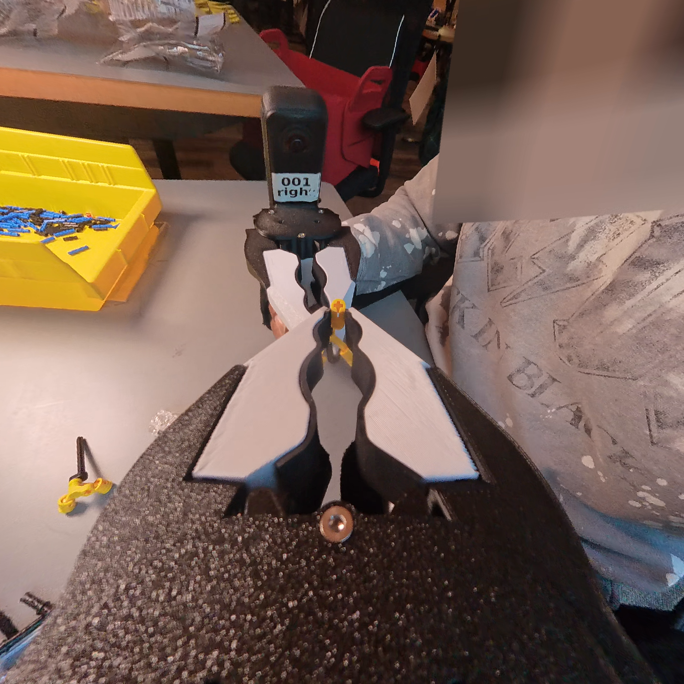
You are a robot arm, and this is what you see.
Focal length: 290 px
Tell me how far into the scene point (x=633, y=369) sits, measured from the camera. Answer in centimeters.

Roughly 19.6 centimeters

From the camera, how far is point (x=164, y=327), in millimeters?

Roughly 339 millimeters

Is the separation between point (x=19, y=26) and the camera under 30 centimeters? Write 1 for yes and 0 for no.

0

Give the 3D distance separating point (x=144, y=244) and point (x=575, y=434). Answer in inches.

Roughly 21.8 inches

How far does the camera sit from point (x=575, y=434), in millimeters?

Roughly 243 millimeters

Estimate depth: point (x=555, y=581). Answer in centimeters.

Roughly 4.8 centimeters

